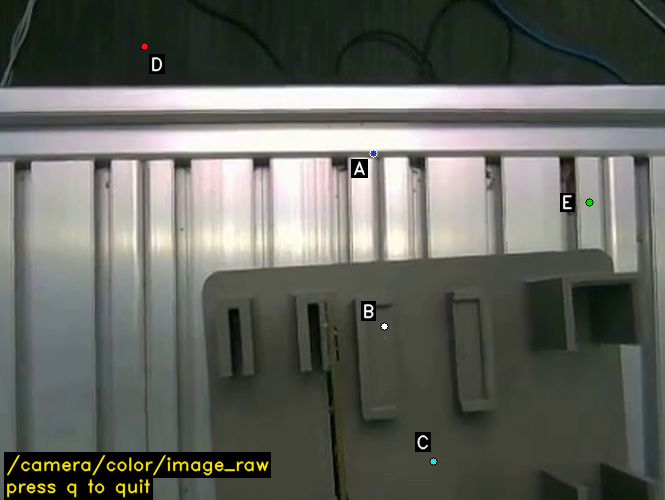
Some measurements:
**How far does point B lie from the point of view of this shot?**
About 29.1 centimetres.

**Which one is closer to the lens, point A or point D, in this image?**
Point A.

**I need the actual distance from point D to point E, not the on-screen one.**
About 105.4 centimetres.

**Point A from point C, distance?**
About 15.7 centimetres.

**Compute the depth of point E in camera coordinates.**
About 32.3 centimetres.

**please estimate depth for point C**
About 29.3 centimetres.

